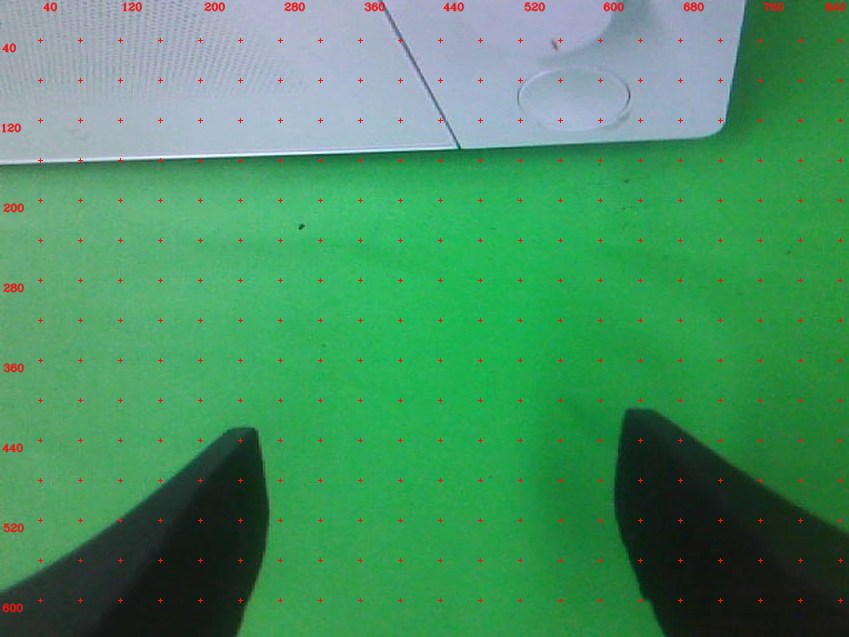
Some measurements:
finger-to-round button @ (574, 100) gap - 0.116 m
